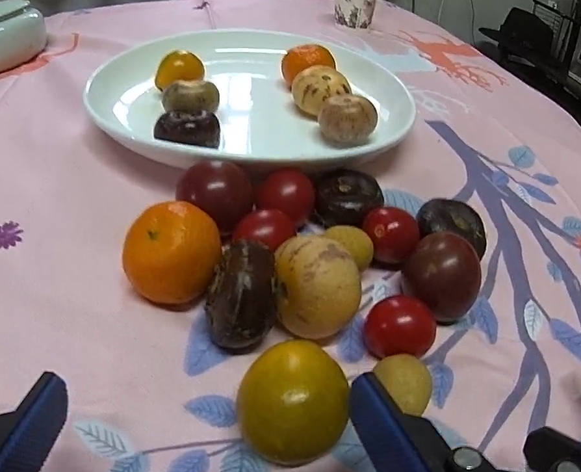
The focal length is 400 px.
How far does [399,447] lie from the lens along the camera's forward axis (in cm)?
8.2

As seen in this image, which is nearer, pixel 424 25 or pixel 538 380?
pixel 538 380

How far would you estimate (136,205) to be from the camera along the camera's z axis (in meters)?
0.216

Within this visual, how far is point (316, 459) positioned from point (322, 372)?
0.037 meters

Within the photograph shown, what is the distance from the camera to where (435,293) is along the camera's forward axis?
166 millimetres

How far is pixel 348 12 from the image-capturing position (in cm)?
51.6

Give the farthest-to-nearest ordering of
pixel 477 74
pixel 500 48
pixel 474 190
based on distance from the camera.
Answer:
pixel 500 48 → pixel 477 74 → pixel 474 190

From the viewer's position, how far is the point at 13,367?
132mm

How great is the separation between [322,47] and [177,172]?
0.181m

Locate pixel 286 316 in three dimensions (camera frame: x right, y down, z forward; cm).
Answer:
(-0.1, 3.2, 15.7)

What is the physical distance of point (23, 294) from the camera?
16.1cm

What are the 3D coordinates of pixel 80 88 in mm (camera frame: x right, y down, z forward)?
(-194, -148, 328)

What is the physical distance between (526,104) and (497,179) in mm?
206

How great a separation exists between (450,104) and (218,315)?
349 mm

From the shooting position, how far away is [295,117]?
11.91 inches

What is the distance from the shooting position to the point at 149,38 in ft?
1.442

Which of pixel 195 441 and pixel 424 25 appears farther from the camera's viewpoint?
pixel 424 25

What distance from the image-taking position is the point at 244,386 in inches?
4.95

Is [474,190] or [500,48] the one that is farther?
[500,48]

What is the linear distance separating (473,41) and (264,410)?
5.251 ft

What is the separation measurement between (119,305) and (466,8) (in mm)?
1549

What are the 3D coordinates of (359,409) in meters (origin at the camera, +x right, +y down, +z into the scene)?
(0.022, 0.049, 0.107)

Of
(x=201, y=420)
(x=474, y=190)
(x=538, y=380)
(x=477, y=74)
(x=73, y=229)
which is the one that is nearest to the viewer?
(x=201, y=420)
